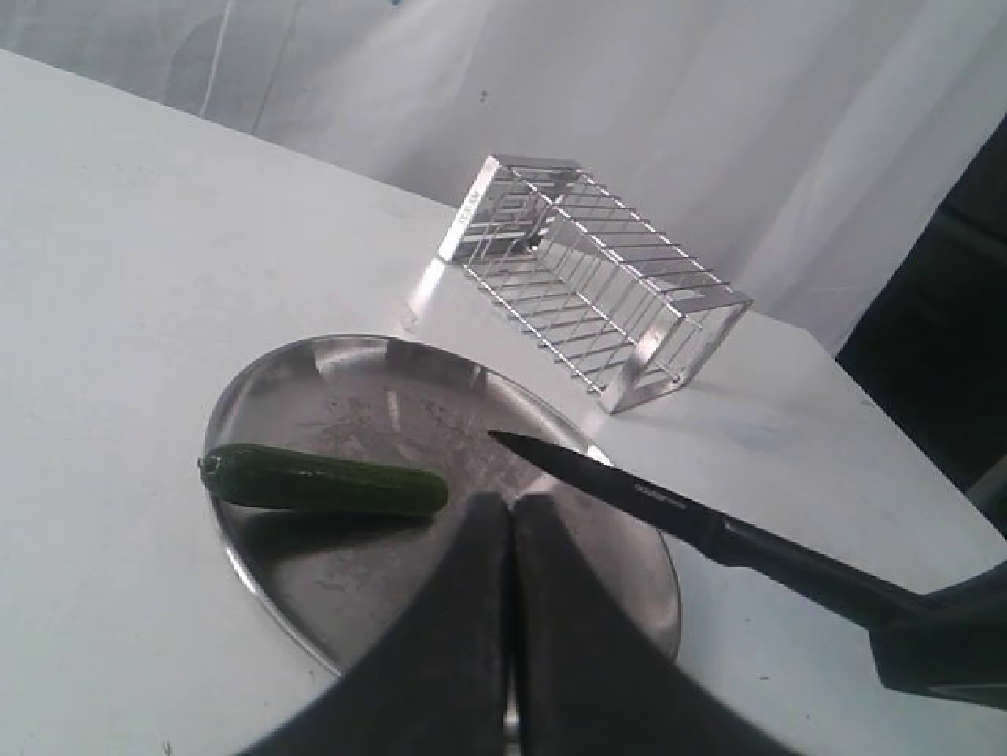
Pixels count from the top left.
* **the dark green vegetable at (243, 473) width, estimated:** 2.3 centimeters
